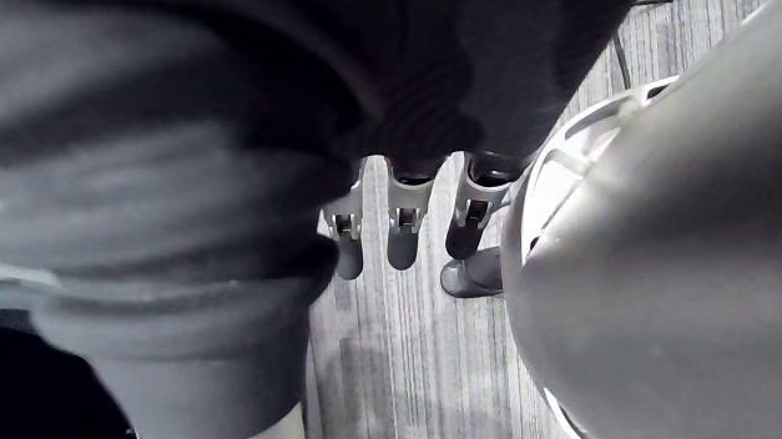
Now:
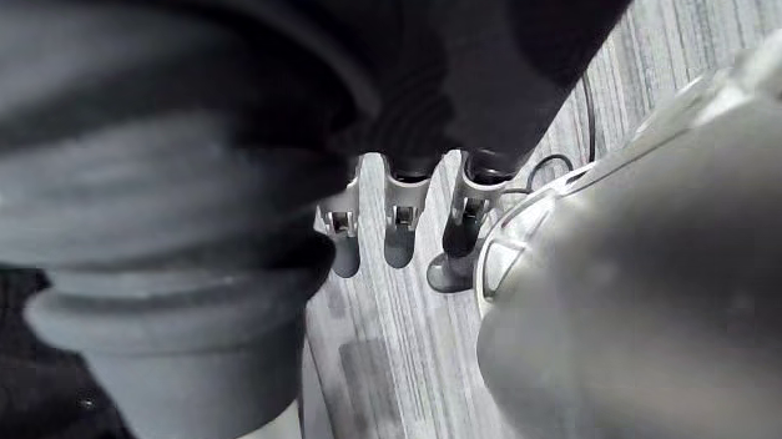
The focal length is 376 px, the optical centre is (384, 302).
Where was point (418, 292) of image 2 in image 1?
[426, 293]
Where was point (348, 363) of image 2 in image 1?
[347, 359]
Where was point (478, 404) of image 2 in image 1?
[475, 416]
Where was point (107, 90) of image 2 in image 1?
on the gripper
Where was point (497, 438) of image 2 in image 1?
out of view
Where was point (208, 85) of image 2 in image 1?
on the gripper
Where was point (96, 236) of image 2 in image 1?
on the gripper
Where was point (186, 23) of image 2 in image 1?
on the gripper
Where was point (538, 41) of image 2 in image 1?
on the gripper
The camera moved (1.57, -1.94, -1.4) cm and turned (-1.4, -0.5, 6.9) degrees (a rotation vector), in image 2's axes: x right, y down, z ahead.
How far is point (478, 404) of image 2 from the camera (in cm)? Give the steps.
Match in image 1: (475, 416)
Lens distortion: small
Corrected for the turn = (475, 416) rotated by (1.4, 0.5, -6.9) degrees = (490, 394)
Disparity in x = 490 - 478 = 12 px
Pixels from centre = 490 - 384 = 106 px
Depth = (focal length · move right - pixels from centre · move ahead) / disparity = (376 · 1.57 - 106 · (-1.4)) / 12 = (590.32 - (-148.4)) / 12 = 738.72 / 12 = 61.6 cm
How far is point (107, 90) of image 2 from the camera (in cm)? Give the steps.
Match in image 1: it moves with the camera, so can't triangulate
Estimated depth ≈ 3.3 cm
